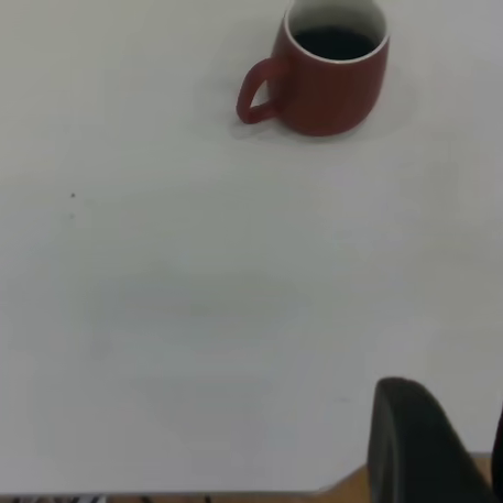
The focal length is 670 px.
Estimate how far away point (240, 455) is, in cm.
45.8
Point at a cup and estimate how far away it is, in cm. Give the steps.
Location: (334, 83)
Opposite edges: (271, 54), (383, 77)
Span in the image = √((383 - 271)² + (77 - 54)²) = 114 px
Real span ≈ 8.9 cm
Distance from the camera = focal length · real span / span in the image = 670 · 8.9 / 114 = 52.3 cm
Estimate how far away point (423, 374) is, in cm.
48.1
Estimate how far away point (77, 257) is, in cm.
52.6
